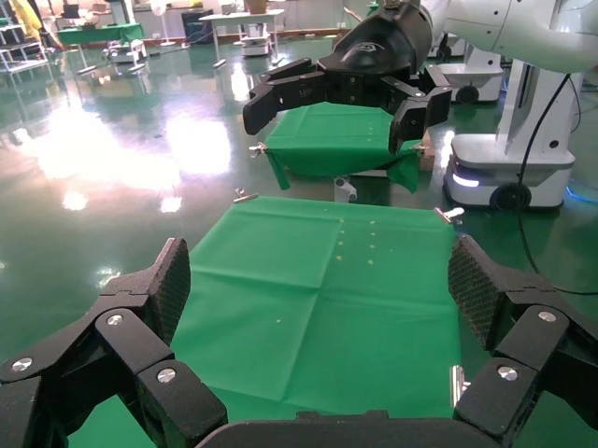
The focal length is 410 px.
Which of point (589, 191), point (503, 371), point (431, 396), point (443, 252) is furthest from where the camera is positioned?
point (589, 191)

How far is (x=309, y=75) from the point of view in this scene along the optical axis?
32.0 cm

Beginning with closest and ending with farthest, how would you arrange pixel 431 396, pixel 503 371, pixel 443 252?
1. pixel 503 371
2. pixel 431 396
3. pixel 443 252

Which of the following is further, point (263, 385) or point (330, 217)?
point (330, 217)

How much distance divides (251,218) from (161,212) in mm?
1234

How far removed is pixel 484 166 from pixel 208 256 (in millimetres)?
1445

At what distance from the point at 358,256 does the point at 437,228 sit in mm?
220

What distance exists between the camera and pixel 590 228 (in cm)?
180.8

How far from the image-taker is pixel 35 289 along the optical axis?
161.5 centimetres

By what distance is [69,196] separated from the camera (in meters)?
2.254

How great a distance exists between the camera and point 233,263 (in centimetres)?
85.6

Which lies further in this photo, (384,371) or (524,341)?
(384,371)

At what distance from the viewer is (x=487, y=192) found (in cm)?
192.6

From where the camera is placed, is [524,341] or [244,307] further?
[244,307]

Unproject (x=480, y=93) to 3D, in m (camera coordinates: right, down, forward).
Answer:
(1.395, -1.002, 3.144)

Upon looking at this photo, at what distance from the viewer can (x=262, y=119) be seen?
0.980 feet

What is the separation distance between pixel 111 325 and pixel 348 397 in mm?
553

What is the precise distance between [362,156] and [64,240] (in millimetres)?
1458

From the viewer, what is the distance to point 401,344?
0.666 m

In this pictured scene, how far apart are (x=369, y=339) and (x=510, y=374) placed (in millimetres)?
620

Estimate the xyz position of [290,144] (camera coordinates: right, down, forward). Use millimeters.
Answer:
(-32, -276, 1411)

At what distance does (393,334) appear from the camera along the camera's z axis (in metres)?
0.684

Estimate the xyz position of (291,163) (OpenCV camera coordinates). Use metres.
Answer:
(-0.025, -0.211, 1.434)
